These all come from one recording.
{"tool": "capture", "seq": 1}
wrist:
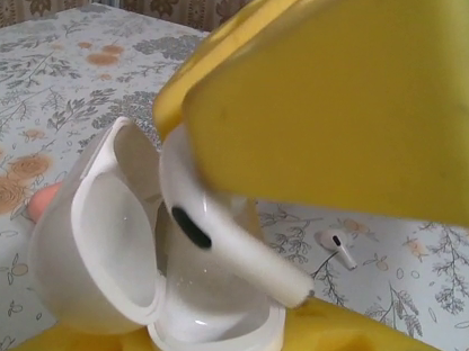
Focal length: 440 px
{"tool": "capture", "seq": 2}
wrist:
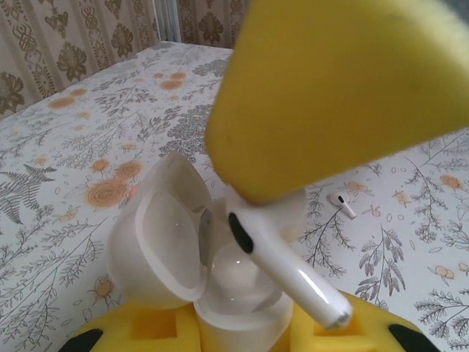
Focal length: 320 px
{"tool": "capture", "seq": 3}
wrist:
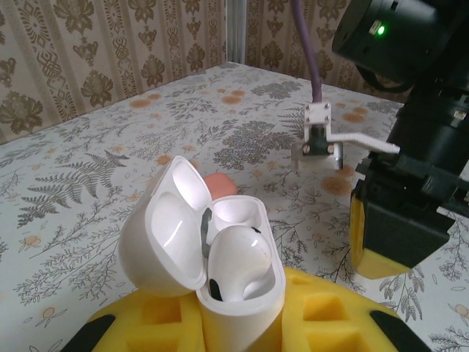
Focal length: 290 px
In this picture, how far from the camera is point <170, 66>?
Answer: 689 mm
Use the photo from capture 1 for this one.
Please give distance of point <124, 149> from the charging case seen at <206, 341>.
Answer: 43 mm
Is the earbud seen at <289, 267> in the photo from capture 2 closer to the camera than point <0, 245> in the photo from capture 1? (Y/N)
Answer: Y
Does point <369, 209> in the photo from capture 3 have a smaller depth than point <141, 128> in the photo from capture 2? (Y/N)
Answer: Y
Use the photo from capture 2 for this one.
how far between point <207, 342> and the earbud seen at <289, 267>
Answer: 26 mm
